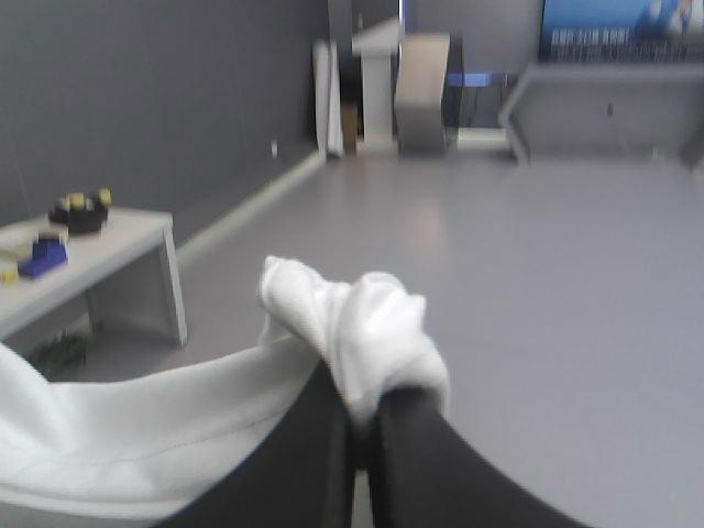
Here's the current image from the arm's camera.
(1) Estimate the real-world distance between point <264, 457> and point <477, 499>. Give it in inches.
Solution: ~1.2 inches
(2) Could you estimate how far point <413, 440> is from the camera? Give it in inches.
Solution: ~3.2 inches
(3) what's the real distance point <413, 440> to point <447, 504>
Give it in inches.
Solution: ~0.7 inches
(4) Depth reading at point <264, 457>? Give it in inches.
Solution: ~3.0 inches
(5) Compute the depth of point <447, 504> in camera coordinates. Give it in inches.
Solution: ~2.5 inches
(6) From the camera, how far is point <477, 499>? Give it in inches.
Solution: ~2.5 inches
